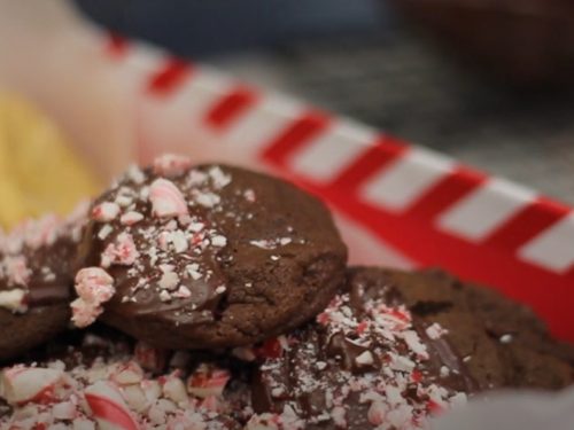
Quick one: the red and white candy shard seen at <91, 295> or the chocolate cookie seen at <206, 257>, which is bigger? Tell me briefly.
my pick is the chocolate cookie
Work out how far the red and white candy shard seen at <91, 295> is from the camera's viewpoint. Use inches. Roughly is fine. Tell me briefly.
The camera is 12 inches from the red and white candy shard seen at <91, 295>.
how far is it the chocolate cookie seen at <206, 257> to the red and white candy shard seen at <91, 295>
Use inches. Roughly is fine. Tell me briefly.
I get 1 inch.
